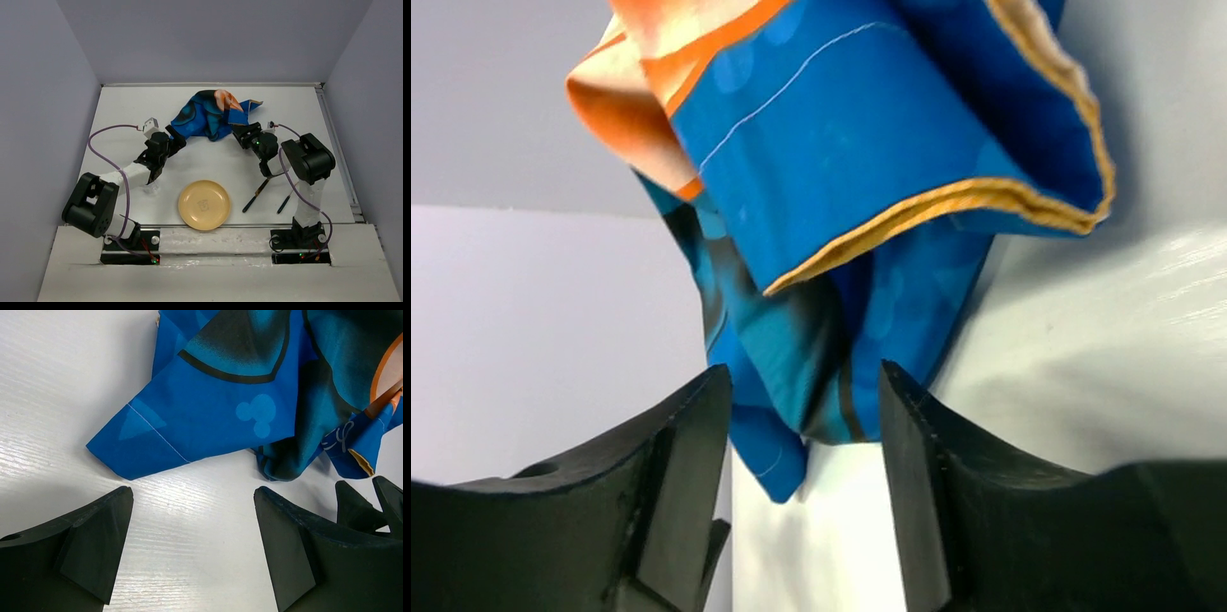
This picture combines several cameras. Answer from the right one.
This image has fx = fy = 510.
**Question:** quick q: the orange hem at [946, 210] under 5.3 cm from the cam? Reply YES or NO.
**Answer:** NO.

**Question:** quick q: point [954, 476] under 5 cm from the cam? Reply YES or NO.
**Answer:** NO.

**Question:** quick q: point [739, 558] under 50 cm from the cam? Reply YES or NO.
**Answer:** NO.

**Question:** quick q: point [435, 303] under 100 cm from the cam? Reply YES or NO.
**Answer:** YES.

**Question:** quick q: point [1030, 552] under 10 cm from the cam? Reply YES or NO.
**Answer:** YES.

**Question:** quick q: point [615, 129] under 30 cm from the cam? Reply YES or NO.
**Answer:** YES.

